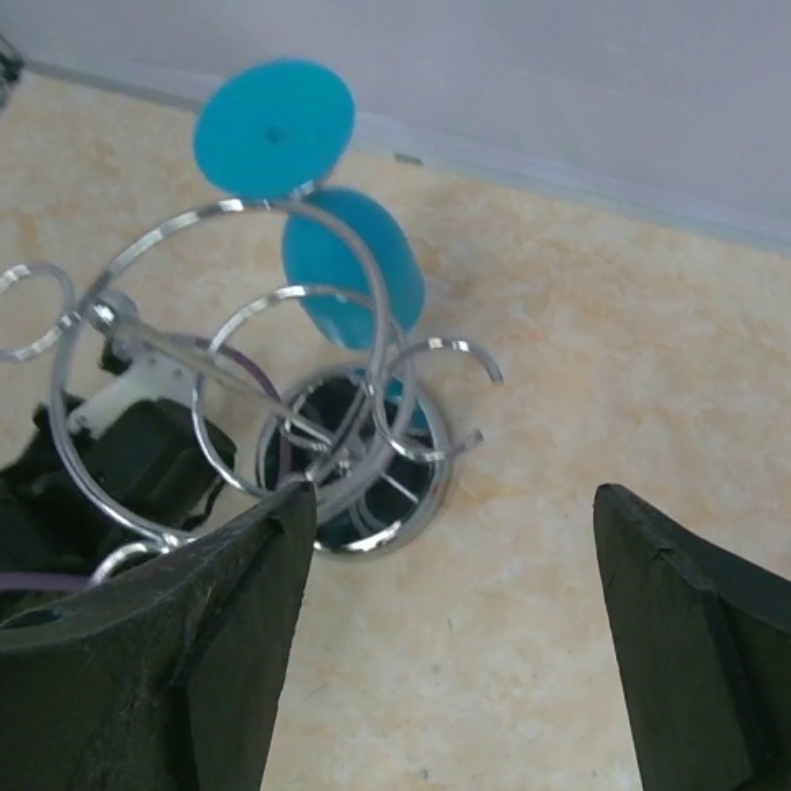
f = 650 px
Input: How far ahead, along the approach direction, is the blue disc seen at (276, 131) from the gripper fingers, in inches? Answer in a sentence.
Output: Only counting the approach direction, the blue disc seen at (276, 131) is forward of the fingertip plane by 7.7 inches.
Input: is it lined up with the blue disc seen at (276, 131) within 1 inch or not
Output: No.
